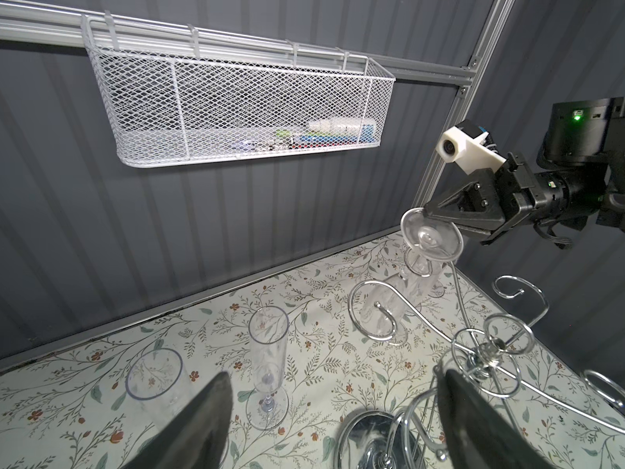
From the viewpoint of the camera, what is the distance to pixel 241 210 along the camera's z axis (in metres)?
0.576

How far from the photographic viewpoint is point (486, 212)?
268 mm

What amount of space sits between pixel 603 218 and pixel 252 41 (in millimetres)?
477

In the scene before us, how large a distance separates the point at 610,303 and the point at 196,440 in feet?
2.708

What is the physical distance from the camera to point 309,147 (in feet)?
1.378

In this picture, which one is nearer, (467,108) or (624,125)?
(624,125)

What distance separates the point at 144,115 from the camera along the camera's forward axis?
292 millimetres

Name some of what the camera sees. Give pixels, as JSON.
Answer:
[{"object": "glass", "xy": [431, 239]}]

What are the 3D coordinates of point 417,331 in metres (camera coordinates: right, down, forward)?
(0.250, 0.214, 0.599)

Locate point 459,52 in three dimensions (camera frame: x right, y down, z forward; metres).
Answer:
(0.363, -0.418, 0.613)

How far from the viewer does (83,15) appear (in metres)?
0.291

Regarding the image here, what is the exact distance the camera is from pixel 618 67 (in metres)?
0.443

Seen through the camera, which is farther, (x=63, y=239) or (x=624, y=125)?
(x=63, y=239)

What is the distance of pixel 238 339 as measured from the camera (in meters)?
0.549

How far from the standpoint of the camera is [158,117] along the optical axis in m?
0.299

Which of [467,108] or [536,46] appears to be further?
[467,108]

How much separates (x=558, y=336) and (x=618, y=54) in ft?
1.947

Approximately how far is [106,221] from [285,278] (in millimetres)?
367
